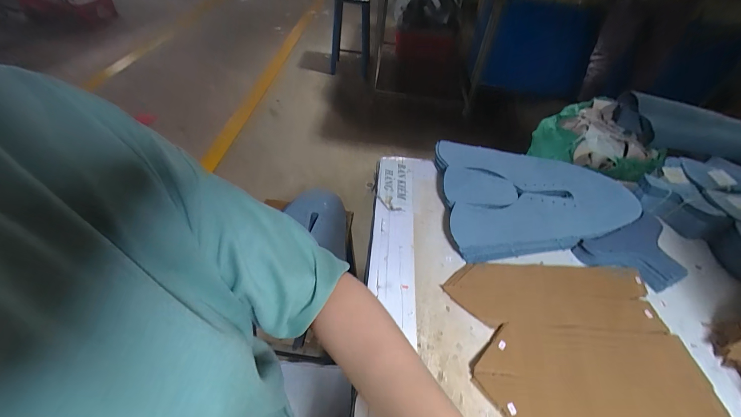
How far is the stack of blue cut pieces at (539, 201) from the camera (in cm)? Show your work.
Endpoints: (441, 178), (641, 214)
True size ≈ 31.0 cm
Apparent size = √((641 − 441)² + (214 − 178)²) = 203 px
Focal length ≈ 320 px
Distance from the camera = focal length × true size / apparent size = 320 × 31.0 / 203 = 48.9 cm
